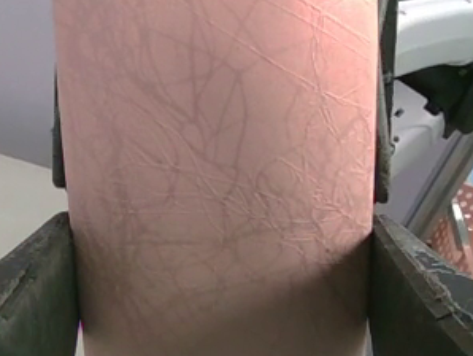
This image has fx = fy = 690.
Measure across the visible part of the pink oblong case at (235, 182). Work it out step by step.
Real size ~ 5.8 cm
Opposite edges: (67, 182), (372, 182)
Size in pixels = 372 - 67 = 305 px
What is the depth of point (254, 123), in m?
0.12
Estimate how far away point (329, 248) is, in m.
0.13
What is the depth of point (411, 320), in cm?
10.7
